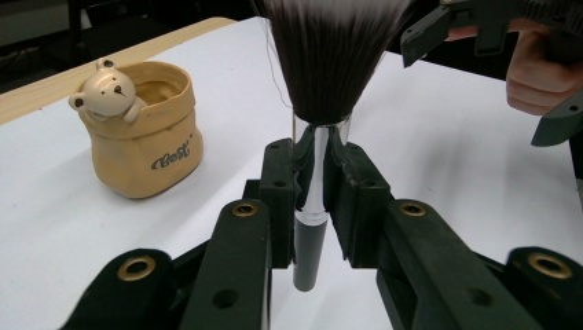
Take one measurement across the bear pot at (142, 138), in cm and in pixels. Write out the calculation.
Physical size ≈ 7.5 cm
Edge pixels: (91, 141), (194, 101)
Apparent size = sqrt((194 - 91)^2 + (141 - 101)^2) = 110 px
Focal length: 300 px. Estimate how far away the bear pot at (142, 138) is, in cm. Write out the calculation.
Depth = focal length * physical size / apparent size = 300 * 7.5 / 110 = 20.5 cm
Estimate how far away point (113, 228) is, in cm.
21.2
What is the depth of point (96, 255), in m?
0.197
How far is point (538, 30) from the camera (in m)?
0.212
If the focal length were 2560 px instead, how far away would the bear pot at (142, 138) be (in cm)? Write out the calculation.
Depth = focal length * physical size / apparent size = 2560 * 7.5 / 110 = 174.5 cm
